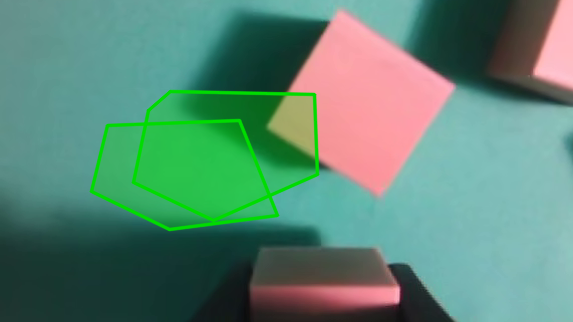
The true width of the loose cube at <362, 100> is 3cm.
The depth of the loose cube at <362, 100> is 11cm.
